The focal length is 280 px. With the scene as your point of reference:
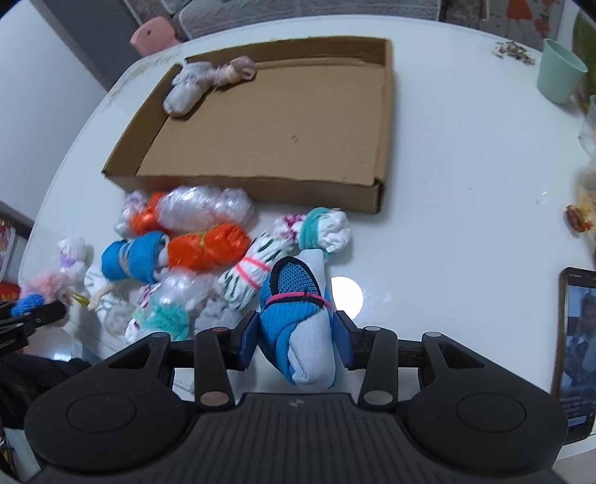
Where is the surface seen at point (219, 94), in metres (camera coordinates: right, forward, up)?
(-0.095, 0.298, 0.202)

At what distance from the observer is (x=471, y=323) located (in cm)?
16.0

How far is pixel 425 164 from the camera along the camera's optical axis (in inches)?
8.18

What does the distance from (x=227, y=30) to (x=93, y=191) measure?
390 millimetres

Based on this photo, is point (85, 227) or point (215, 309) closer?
point (215, 309)

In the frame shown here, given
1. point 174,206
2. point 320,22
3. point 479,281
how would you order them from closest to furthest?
point 479,281, point 174,206, point 320,22

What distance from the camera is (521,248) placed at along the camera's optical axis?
165mm

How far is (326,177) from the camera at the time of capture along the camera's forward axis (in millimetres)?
220

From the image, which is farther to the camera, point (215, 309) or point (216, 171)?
point (216, 171)

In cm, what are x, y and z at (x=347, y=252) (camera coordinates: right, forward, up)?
(3.8, 19.9, 0.1)

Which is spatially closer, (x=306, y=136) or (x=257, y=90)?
(x=306, y=136)

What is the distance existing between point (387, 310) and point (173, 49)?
0.629 meters

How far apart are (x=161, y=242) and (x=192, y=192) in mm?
46

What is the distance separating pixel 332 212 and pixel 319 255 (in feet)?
0.123

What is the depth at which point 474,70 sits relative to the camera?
0.235m

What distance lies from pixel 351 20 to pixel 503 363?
19.30 inches

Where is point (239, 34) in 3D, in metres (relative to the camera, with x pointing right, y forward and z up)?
(-0.101, 0.377, 0.399)

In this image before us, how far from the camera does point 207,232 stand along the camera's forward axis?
19.3 centimetres

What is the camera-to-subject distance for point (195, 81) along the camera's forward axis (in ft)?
0.920

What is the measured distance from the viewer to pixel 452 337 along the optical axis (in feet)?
0.527

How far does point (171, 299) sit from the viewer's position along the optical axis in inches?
6.87

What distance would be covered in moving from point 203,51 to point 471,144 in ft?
1.500

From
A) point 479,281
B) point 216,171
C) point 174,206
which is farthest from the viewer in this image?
point 216,171
